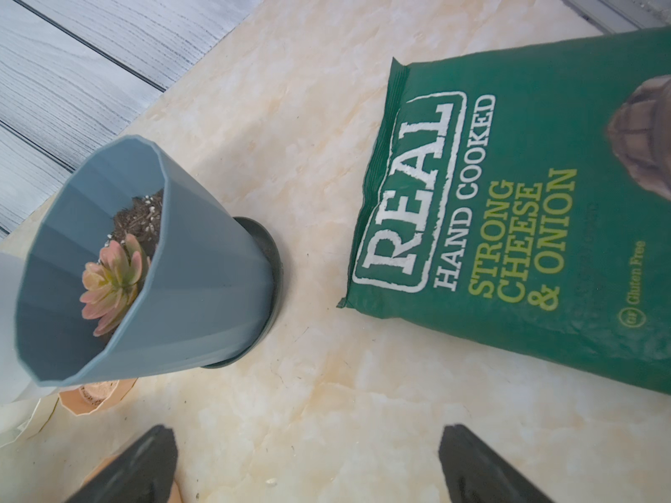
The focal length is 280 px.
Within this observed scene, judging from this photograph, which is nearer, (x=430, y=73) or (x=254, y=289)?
(x=254, y=289)

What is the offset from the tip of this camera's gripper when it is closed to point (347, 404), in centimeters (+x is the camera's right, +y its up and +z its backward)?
(1.6, -4.1, -9.6)

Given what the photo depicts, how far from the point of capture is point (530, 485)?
0.068m

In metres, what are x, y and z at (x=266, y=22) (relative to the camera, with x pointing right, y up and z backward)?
(-0.089, 0.268, -0.363)

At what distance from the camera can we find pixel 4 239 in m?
0.524

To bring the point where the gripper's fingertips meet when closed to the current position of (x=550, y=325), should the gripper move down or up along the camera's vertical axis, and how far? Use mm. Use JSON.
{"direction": "up", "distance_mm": 23}

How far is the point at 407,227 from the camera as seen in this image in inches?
7.30

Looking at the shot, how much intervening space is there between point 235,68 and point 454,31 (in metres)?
0.253

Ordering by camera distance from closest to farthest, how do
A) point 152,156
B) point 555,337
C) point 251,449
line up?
point 555,337 < point 152,156 < point 251,449

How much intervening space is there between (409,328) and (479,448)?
11.0 cm

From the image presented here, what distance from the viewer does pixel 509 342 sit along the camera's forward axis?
5.99 inches

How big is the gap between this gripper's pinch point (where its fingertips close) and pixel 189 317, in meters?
0.090

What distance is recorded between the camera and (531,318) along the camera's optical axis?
144 millimetres

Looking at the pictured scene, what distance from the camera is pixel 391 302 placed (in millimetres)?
176

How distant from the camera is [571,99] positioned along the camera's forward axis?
175 millimetres

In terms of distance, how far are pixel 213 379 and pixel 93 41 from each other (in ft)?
1.483

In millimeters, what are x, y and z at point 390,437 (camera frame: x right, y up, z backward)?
(33, -108, -173)

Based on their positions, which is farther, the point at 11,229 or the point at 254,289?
the point at 11,229

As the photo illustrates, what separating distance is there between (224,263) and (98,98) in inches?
17.73

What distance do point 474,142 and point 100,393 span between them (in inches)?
15.66

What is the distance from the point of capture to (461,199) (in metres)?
0.178

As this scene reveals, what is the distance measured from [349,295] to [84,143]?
1.813 feet

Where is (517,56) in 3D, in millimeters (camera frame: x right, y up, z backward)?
(114, 115, -199)

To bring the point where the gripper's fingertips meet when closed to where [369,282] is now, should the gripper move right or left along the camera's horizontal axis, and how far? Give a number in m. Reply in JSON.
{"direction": "right", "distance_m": 0.029}

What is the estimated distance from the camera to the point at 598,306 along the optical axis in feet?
0.449

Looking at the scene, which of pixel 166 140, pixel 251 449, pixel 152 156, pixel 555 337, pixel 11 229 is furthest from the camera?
pixel 11 229

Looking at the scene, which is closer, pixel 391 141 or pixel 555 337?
pixel 555 337
